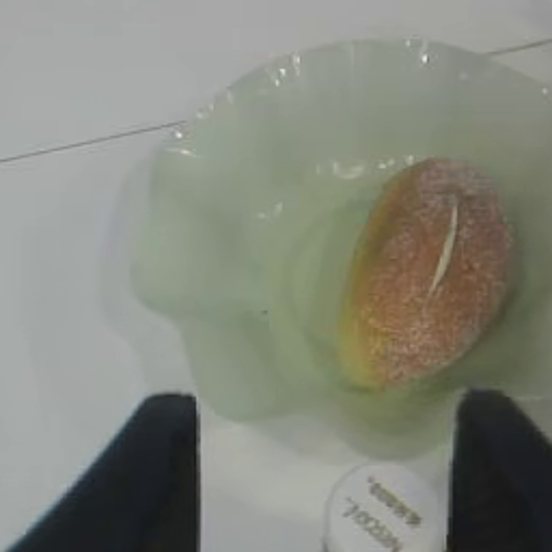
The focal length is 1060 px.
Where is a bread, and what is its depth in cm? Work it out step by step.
Location: (428, 279)
Endpoints: (403, 383), (458, 163)
Apparent size = √((458 - 403)² + (383 - 163)²) = 227 px
True size ≈ 10.2 cm
Depth = focal length · true size / apparent size = 1060 · 10.2 / 227 = 47.6 cm
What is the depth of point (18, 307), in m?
0.524
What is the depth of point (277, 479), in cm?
45.7
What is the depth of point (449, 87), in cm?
52.8
